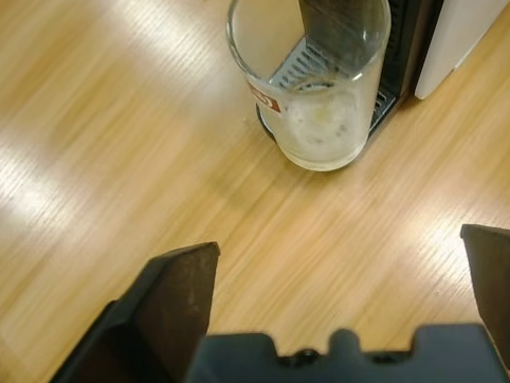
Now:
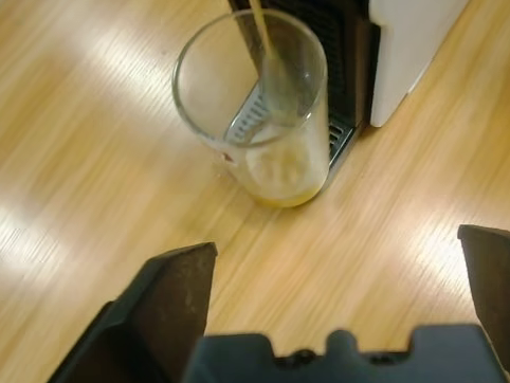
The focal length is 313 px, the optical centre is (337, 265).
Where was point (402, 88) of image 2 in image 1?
[451, 61]
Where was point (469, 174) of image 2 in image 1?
[508, 159]
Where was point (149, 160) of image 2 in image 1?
[180, 110]
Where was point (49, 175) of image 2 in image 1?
[76, 115]
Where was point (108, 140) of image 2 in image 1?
[140, 84]
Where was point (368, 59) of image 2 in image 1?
[427, 22]
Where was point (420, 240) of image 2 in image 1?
[450, 222]
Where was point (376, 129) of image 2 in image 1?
[418, 101]
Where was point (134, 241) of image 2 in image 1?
[160, 192]
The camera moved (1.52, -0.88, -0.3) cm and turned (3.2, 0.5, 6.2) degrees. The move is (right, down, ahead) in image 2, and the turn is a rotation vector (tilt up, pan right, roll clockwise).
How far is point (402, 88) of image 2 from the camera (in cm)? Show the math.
Match in image 1: (451, 61)
Lens distortion: small
Corrected for the turn = (451, 61) rotated by (-3.2, -0.5, -6.2) degrees = (423, 75)
Disparity in x = 423 − 402 = 21 px
Pixels from centre = 423 − 337 = 86 px
Depth = (focal length × move right − pixels from centre × move ahead) ÷ disparity = (313 × 1.52 − 86 × (-0.3)) ÷ 21 = (475.76 − (-25.8)) ÷ 21 = 501.56 ÷ 21 = 23.9 cm
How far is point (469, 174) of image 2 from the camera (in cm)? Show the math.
Match in image 1: (508, 159)
Lens distortion: small
Corrected for the turn = (508, 159) rotated by (-3.2, -0.5, -6.2) degrees = (490, 161)
Disparity in x = 490 − 469 = 21 px
Pixels from centre = 490 − 337 = 153 px
Depth = (focal length × move right − pixels from centre × move ahead) ÷ disparity = (313 × 1.52 − 153 × (-0.3)) ÷ 21 = (475.76 − (-45.9)) ÷ 21 = 521.66 ÷ 21 = 24.8 cm
